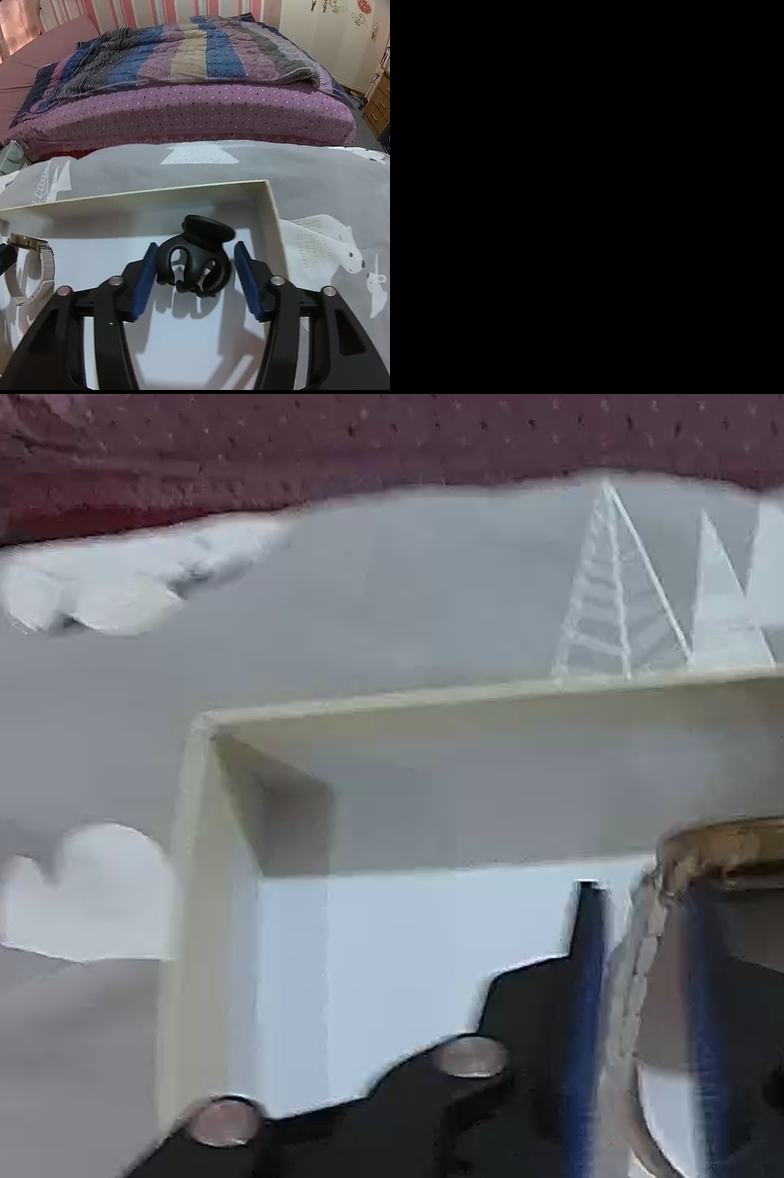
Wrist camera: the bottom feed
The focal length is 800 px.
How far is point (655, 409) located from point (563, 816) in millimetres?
705

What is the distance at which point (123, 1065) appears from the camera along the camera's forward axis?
0.167m

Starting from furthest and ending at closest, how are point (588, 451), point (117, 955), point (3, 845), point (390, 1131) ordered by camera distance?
point (588, 451), point (3, 845), point (117, 955), point (390, 1131)

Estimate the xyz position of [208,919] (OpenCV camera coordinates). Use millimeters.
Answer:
(-37, 26, 156)

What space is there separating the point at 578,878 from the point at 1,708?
17.2cm

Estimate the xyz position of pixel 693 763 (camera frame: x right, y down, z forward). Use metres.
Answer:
(0.056, -0.004, 0.142)

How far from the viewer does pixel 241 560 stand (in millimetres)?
218

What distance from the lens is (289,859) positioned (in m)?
0.175

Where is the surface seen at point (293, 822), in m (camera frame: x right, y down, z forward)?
(-0.022, 0.008, 0.173)

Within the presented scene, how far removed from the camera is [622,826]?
0.155 m

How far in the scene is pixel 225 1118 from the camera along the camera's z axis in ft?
0.257

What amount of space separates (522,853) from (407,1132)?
9.4 cm

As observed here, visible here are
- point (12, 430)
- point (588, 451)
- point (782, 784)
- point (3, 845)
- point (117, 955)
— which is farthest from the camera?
point (12, 430)

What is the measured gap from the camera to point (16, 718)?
0.709 ft

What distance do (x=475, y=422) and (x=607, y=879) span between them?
736 mm

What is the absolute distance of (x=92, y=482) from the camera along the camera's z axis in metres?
0.953

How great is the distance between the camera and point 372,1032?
156 mm

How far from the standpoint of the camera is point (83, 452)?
0.912m

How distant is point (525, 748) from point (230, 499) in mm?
894

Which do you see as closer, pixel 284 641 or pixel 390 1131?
pixel 390 1131

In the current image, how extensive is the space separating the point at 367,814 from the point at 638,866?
2.21 inches

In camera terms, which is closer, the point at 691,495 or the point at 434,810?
the point at 434,810

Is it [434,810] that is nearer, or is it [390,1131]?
[390,1131]
